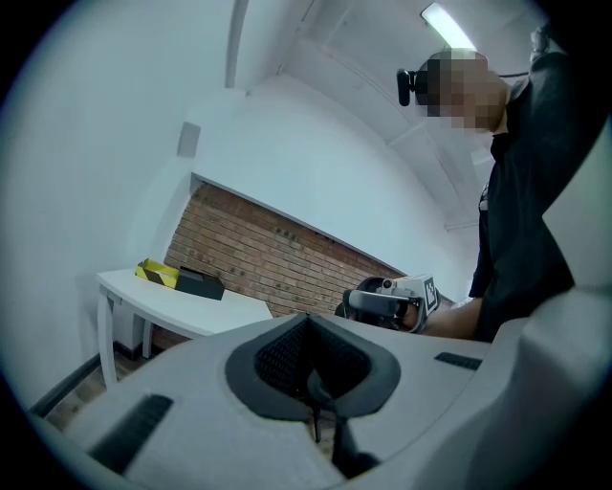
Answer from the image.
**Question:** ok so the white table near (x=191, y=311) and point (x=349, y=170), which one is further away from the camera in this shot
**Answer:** I think point (x=349, y=170).

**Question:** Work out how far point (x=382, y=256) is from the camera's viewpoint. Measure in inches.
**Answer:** It's about 54.7 in away.

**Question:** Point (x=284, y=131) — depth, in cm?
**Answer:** Maybe 108.4 cm.

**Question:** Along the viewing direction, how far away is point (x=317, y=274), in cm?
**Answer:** Maybe 124.4 cm.

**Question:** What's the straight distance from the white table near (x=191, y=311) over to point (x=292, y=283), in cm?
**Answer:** It comes to 77.4 cm.

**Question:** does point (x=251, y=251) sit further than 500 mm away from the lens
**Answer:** yes

